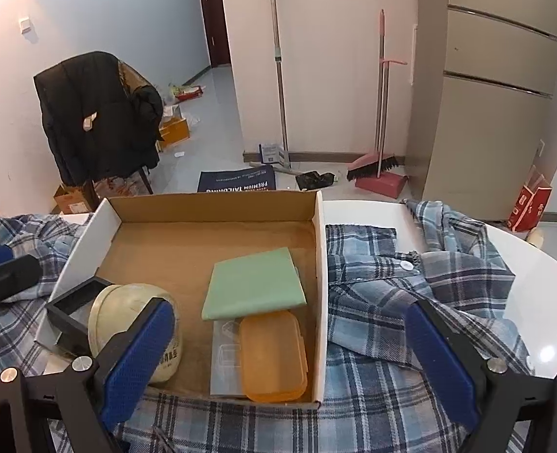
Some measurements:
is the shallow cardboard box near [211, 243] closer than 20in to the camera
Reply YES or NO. YES
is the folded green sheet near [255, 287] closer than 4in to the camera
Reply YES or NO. NO
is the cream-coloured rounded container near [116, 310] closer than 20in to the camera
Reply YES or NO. YES
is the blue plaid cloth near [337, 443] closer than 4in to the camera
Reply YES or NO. NO
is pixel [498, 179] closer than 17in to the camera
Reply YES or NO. NO
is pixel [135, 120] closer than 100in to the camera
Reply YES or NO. YES
